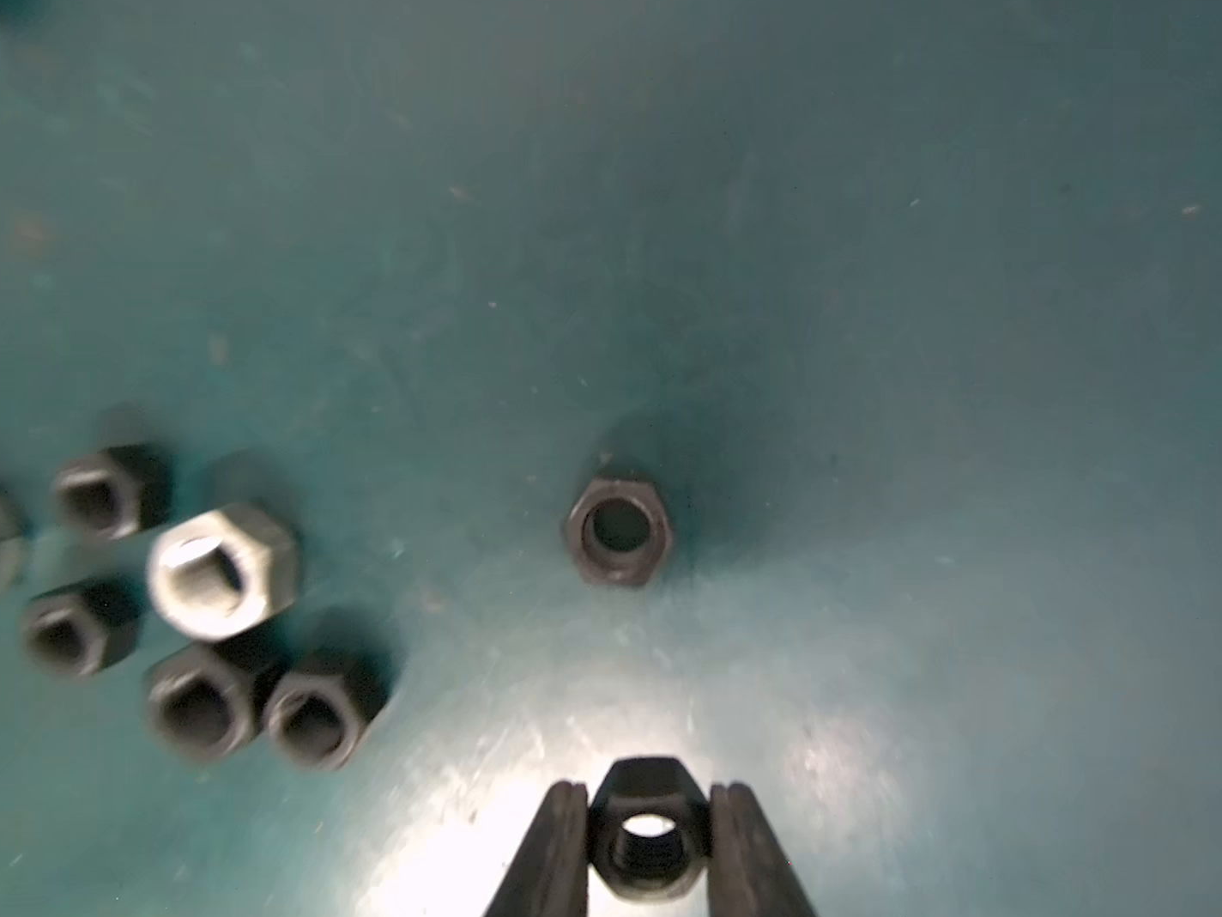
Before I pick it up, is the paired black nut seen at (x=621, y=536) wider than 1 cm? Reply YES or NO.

YES

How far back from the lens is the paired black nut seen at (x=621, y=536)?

0.124 m

